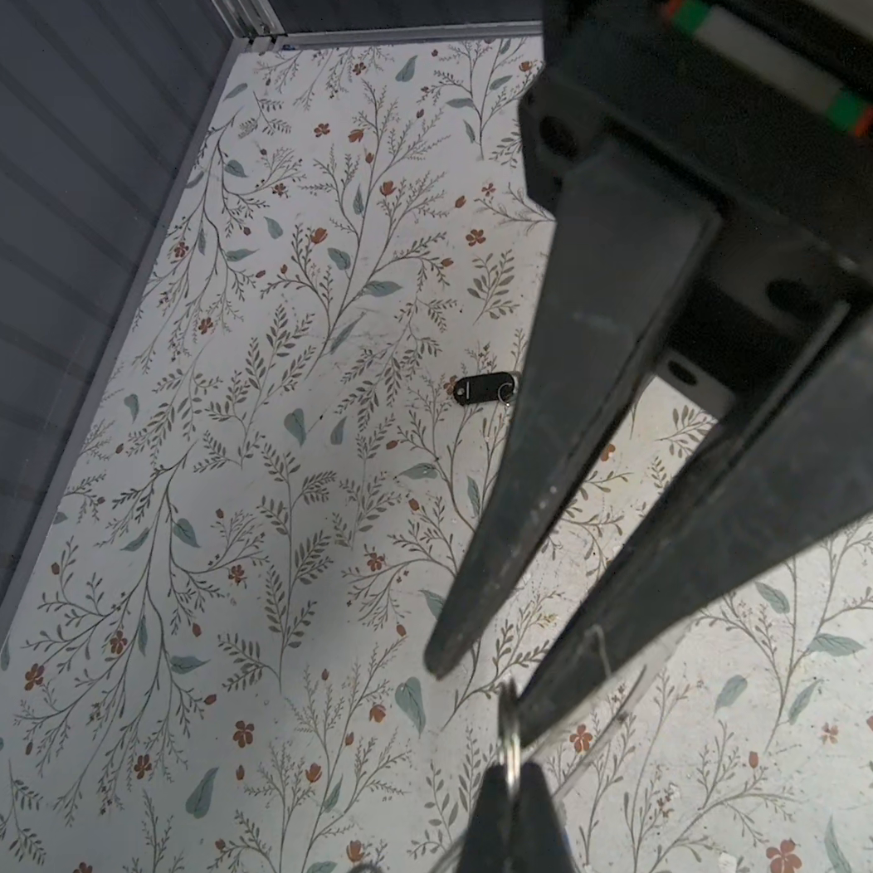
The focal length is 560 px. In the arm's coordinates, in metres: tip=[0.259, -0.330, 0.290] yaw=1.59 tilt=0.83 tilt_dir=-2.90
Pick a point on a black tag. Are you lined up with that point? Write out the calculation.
Black tag: at (482, 391)
Where the gripper would land if lowered vertically: (610, 717)
Offset right in the image ≈ -0.081 m
Offset up in the image ≈ 0.216 m
Image right, in the arm's axes = (cos(yaw), sin(yaw)) = (cos(1.59), sin(1.59)) = (-0.019, 1.000)
Image up, in the arm's axes = (-sin(yaw), cos(yaw)) = (-1.000, -0.019)
Move = offset right × image right + offset up × image up = -0.081 × (-0.019, 1.000) + 0.216 × (-1.000, -0.019) = (-0.214, -0.085) m
Goal = tip + move = (0.259, -0.330) + (-0.214, -0.085) = (0.045, -0.415) m
Distance to move = √((-0.214)² + (-0.085)²) = 0.230 m
Lined up (within 0.02 m)? 0.230 ≥ 0.02, so no
